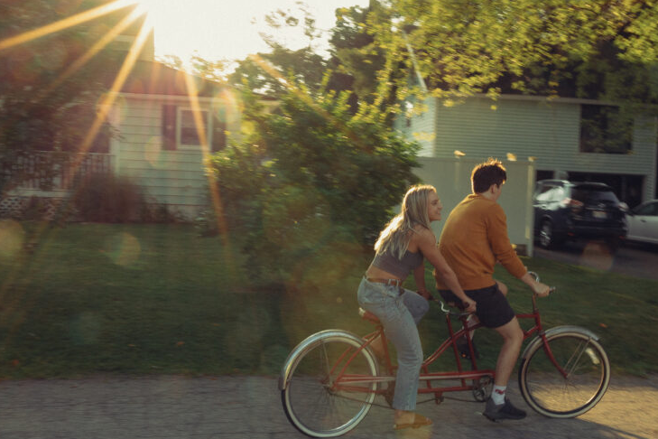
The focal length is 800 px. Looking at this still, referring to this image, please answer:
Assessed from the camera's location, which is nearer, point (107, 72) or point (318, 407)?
point (318, 407)

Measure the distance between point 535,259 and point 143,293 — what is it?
9.55 meters

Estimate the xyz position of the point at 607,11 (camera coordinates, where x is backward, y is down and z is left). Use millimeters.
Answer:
(-14870, -3777, -5068)

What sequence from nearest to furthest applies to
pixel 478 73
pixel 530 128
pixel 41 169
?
pixel 41 169 → pixel 478 73 → pixel 530 128

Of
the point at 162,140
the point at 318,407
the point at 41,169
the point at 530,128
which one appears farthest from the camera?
the point at 530,128

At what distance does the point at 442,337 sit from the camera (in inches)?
344

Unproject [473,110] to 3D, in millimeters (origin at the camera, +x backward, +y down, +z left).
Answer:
(-30491, -4083, -5427)

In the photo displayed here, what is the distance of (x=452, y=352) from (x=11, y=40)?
5.63 metres

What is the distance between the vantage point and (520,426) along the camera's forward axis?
232 inches

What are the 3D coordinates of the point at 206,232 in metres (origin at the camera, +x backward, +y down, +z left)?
(-9.89, 0.16, 1.52)

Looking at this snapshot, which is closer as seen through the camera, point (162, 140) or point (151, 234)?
point (151, 234)

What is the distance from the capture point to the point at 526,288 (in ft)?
40.3

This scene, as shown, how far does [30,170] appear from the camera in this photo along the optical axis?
29.5ft

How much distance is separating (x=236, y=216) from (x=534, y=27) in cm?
753

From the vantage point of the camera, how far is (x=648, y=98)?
23946 mm

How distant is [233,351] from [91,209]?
491 inches

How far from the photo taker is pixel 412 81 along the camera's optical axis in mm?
32947

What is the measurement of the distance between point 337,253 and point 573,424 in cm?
386

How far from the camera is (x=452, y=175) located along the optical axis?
54.3 feet

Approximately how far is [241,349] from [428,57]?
855 cm

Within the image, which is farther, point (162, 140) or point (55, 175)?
point (162, 140)

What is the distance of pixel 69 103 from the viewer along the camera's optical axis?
356 inches

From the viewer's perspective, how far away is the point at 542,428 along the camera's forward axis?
588cm
